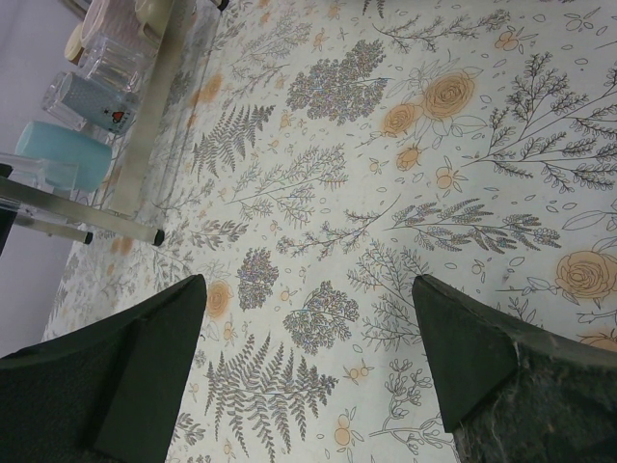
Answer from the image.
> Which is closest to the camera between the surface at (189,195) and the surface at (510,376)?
surface at (510,376)
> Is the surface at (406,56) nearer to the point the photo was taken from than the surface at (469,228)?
No.
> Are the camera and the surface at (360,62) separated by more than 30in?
No.
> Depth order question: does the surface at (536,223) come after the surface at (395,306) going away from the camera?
No.
